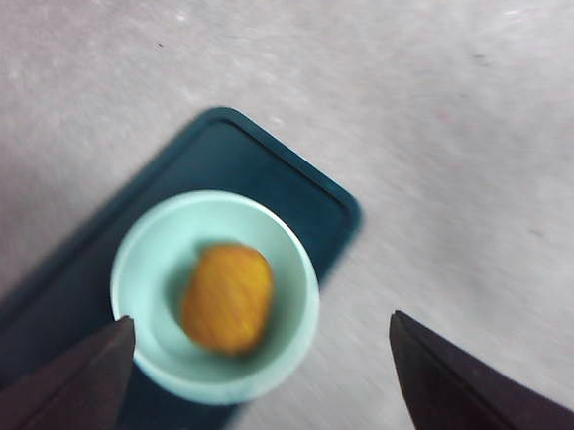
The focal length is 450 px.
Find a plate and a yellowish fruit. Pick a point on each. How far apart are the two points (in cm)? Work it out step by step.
Plate: pixel (158, 298), depth ≈ 31.7 cm
Yellowish fruit: pixel (226, 296), depth ≈ 28.8 cm
Difference in the image plane ≈ 5.1 cm
Depth difference = 31.7 - 28.8 = 2.9 cm
Distance = √(difference in the image plane² + depth difference²) = √(5.1² + 2.9²) = 5.9 cm
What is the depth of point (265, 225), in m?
0.310
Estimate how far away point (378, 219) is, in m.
0.379
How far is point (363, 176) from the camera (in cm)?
39.3
